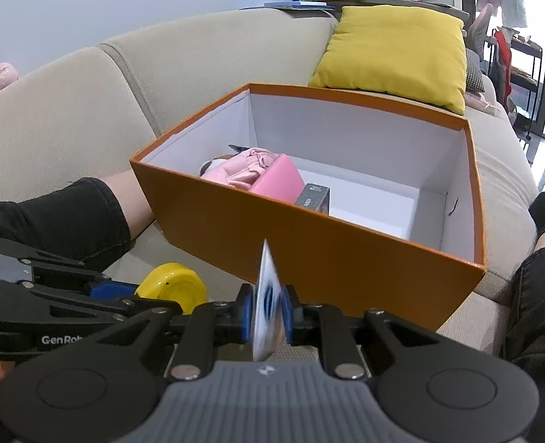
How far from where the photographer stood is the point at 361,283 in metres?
0.178

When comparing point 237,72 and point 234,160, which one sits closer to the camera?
point 234,160

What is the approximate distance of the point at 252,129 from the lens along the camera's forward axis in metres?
0.404

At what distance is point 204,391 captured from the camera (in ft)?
0.157

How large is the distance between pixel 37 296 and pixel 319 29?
3.188ft

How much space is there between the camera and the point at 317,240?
0.173 m

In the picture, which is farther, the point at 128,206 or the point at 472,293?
the point at 128,206

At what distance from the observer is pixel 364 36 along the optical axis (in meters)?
0.666

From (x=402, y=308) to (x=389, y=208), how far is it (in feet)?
0.528

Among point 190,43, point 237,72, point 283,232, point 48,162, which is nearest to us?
point 283,232

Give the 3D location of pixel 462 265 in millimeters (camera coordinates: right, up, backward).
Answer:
(102, -23, -123)

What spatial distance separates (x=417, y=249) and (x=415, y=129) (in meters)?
0.205

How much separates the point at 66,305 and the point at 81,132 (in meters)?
0.345

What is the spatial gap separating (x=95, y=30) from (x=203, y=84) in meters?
0.333

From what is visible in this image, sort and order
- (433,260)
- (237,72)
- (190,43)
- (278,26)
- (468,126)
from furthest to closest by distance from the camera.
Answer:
1. (278,26)
2. (237,72)
3. (190,43)
4. (468,126)
5. (433,260)

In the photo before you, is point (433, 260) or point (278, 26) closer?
point (433, 260)

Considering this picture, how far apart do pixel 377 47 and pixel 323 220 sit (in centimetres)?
72.6

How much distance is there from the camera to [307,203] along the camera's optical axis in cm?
26.0

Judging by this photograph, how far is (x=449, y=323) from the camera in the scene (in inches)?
8.30

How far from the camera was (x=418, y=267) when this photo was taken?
0.141 metres

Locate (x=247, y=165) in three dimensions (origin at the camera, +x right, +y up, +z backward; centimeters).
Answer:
(-2.6, 5.7, -28.3)

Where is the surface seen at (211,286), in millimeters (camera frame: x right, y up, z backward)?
(-62, -65, -272)

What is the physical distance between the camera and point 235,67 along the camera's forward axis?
1.765ft
